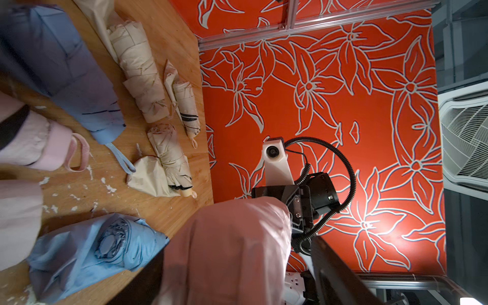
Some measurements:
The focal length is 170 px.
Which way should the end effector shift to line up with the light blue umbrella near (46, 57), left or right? Left
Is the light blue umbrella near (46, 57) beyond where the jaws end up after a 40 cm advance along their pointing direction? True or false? False
